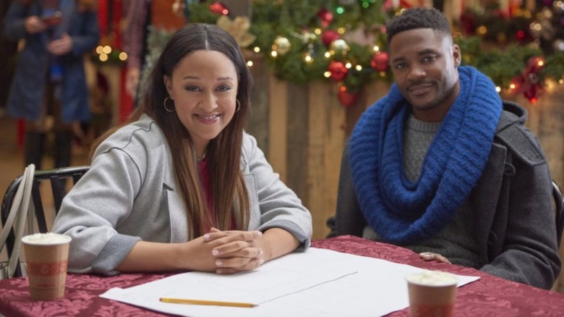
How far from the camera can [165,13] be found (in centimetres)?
469

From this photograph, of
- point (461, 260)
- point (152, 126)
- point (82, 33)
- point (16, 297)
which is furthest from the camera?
point (82, 33)

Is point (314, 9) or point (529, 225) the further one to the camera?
point (314, 9)

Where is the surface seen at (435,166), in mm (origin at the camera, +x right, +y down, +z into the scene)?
(467, 23, 2400)

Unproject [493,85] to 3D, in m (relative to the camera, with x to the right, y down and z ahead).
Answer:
(0.68, -0.23, 2.54)

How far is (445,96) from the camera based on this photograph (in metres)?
2.48

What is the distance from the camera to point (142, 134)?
1.90m

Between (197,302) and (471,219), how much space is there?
1232 mm

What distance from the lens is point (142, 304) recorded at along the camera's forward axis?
1.40 meters

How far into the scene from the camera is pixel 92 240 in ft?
5.35

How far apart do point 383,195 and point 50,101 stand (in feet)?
10.6

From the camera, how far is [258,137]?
416 centimetres

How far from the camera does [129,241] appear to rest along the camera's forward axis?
65.7 inches

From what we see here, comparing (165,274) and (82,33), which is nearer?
(165,274)

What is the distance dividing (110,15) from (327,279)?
619 cm

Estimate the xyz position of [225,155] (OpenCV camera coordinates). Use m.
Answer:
(-0.14, -0.01, 2.03)

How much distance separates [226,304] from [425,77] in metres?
1.29

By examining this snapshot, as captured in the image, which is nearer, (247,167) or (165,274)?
(165,274)

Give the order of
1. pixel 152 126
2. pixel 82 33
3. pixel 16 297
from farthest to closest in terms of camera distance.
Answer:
pixel 82 33
pixel 152 126
pixel 16 297

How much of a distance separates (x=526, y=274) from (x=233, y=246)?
3.26 ft

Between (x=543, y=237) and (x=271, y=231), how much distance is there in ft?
2.88

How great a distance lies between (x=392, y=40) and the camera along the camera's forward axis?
98.4 inches

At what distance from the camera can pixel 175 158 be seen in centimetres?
193
